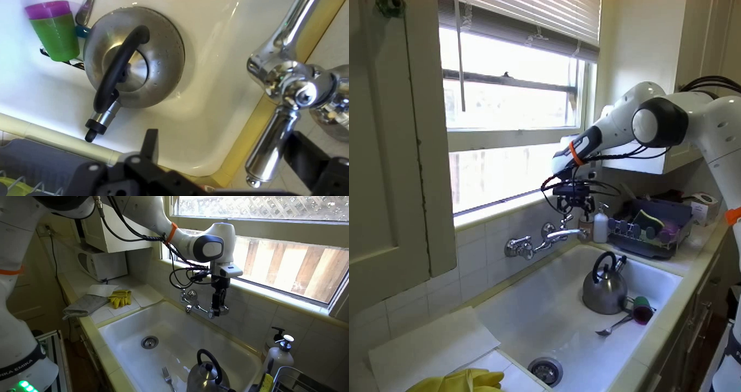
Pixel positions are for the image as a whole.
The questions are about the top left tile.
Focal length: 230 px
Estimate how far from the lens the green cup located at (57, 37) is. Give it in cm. The depth is 44 centimetres.
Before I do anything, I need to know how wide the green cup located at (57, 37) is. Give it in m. The green cup located at (57, 37): about 0.06 metres.
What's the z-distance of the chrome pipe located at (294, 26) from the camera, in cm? Maybe 18 centimetres.
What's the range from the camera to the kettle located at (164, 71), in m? About 0.40 metres.
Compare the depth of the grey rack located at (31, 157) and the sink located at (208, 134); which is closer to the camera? It looks like the grey rack is nearer.
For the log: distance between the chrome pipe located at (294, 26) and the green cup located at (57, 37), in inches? 16 inches or so.
